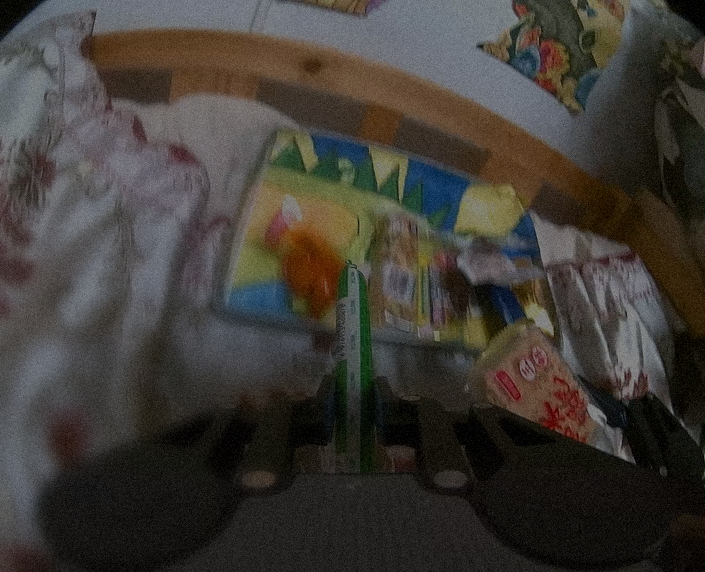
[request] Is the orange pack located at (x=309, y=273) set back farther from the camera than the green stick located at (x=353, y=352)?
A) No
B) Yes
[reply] B
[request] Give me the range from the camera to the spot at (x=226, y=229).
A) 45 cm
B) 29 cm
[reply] B
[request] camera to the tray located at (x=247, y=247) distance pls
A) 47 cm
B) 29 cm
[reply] B
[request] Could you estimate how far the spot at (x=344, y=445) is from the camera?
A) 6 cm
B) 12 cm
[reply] B
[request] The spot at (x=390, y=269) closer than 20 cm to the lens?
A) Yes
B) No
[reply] B
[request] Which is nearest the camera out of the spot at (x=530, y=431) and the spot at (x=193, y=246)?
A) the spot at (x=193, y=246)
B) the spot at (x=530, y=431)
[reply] B
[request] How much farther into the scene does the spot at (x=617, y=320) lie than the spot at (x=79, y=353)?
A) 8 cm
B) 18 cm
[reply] B
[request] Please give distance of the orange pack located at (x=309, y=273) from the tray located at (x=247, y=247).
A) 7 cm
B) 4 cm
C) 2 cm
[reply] A
